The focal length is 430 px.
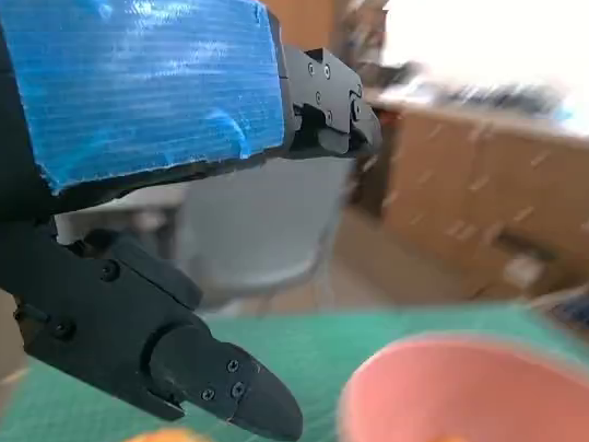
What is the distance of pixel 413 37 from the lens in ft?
9.12

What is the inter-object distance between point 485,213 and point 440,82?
906 millimetres

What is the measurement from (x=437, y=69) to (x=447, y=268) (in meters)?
1.20

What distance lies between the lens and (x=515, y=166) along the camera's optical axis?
196.6 cm

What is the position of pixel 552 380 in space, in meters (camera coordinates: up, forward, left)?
(-0.115, 0.310, -0.187)

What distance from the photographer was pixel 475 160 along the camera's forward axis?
7.073 ft

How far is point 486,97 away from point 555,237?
875 mm

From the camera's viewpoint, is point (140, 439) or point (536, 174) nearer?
point (140, 439)

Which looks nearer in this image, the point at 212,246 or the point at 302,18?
the point at 212,246

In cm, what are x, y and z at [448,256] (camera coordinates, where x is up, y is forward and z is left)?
(-19.5, 235.3, -84.1)

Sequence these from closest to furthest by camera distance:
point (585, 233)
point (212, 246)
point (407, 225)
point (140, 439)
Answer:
point (140, 439) → point (212, 246) → point (585, 233) → point (407, 225)

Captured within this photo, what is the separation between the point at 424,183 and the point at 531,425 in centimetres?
227.8

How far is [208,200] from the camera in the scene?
900mm

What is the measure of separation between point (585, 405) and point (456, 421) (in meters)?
0.09

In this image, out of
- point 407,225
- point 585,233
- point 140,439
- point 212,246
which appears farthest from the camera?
point 407,225

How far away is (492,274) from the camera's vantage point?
2089mm

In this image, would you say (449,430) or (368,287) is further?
(368,287)

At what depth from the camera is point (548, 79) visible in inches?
78.47

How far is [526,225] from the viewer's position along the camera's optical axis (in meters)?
1.94

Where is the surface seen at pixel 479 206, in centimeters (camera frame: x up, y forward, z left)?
(7.3, 214.2, -91.6)

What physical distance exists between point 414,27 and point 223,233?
240.1 centimetres

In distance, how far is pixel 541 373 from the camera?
0.31 m

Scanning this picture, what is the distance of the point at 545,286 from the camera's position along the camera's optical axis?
1.82 m
